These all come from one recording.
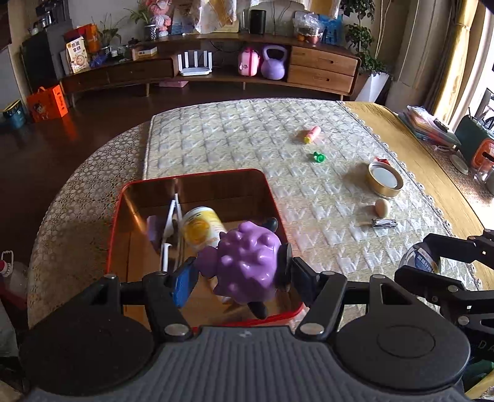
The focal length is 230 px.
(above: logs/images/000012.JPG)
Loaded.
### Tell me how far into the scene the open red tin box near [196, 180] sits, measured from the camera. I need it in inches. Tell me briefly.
I'd say 11.1in.

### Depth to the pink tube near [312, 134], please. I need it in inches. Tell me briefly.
Roughly 17.2in from the viewpoint.

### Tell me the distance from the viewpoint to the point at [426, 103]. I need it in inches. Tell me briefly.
Around 48.5in.

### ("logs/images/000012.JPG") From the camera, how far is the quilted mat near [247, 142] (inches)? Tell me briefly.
Roughly 16.8in.

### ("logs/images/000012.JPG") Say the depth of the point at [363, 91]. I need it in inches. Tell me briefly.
Maybe 57.1in.

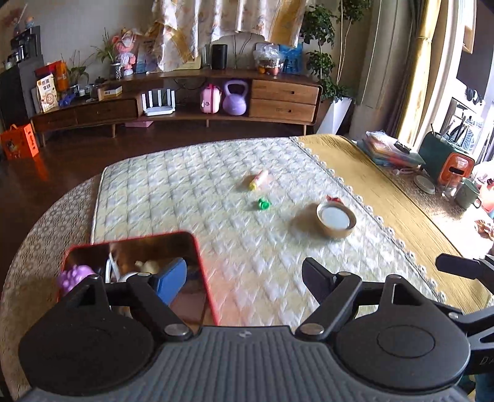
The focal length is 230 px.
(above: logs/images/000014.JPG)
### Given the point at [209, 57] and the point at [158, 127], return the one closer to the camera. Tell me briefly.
Should be the point at [209, 57].

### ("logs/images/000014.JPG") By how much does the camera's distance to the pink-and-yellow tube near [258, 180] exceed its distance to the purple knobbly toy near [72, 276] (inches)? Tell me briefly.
10.2in farther.

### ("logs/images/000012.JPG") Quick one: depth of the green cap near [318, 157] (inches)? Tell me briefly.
Approximately 15.5in.

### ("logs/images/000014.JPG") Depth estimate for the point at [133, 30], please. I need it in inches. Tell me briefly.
Its depth is about 49.0in.

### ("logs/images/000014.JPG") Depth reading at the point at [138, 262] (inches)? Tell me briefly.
The camera is 10.8in from the point at [138, 262].

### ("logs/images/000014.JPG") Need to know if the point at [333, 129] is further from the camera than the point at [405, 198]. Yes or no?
Yes

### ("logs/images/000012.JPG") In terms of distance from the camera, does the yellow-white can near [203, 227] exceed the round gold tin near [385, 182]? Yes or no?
No

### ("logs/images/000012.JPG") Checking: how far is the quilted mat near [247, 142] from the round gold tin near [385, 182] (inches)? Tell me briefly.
My estimate is 10.5in.

